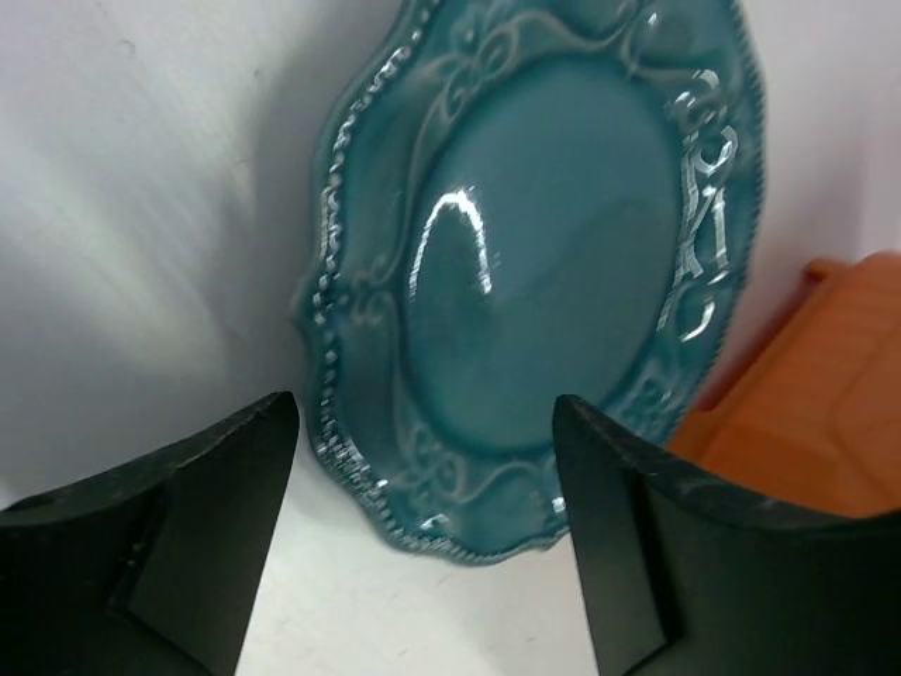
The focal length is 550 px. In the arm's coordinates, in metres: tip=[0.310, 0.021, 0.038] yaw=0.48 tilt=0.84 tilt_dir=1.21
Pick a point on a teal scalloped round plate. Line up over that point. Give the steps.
Teal scalloped round plate: pixel (551, 254)
Spot straight below the gripper: (406, 397)
Gap right in the image ≈ 0.064 m
Gap up in the image ≈ 0.031 m
Image right, in the arm's axes = (cos(yaw), sin(yaw)) = (cos(0.48), sin(0.48)) = (0.887, 0.462)
Image up, in the arm's axes = (-sin(yaw), cos(yaw)) = (-0.462, 0.887)
Move = gap right × image right + gap up × image up = 0.064 × (0.887, 0.462) + 0.031 × (-0.462, 0.887) = (0.042, 0.057) m
New position = tip + move = (0.310, 0.021) + (0.042, 0.057) = (0.352, 0.078) m
Distance to move = √(0.042² + 0.057²) = 0.071 m
Lined up before moving (within 0.02 m)? 0.071 ≥ 0.02, so no
